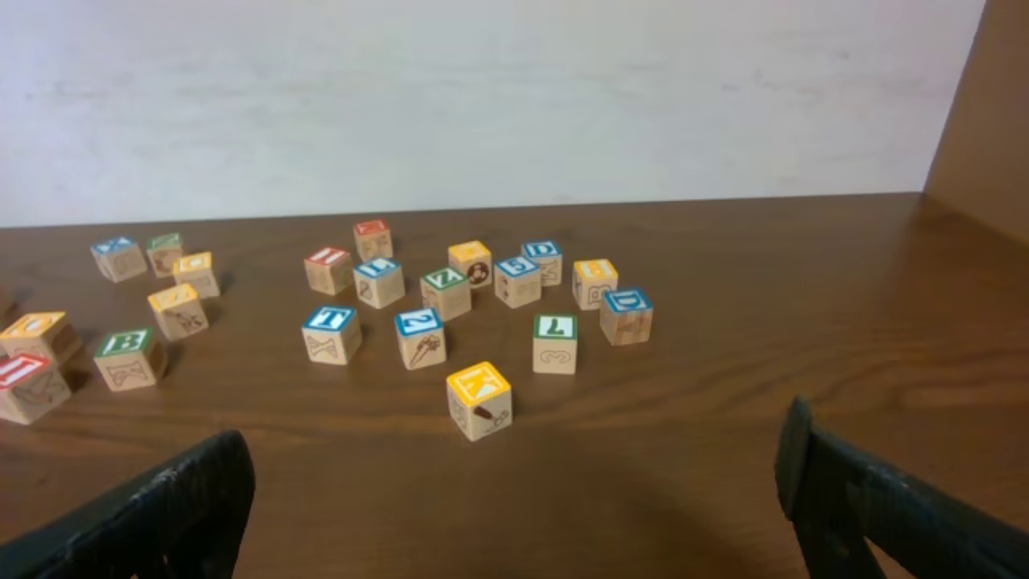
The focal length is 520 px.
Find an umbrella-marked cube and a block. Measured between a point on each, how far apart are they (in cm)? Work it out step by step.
Umbrella-marked cube: pixel (627, 311), depth ≈ 37.7 cm
Block: pixel (476, 385), depth ≈ 30.9 cm
Gap in the image plane ≈ 11.2 cm
Depth gap = 37.7 − 30.9 = 6.8 cm
Straight-line distance = √(gap in the image plane² + depth gap²) = √(11.2² + 6.8²) = 13.1 cm
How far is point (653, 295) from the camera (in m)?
0.450
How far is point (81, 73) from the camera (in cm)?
52.0
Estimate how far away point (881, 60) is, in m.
0.573
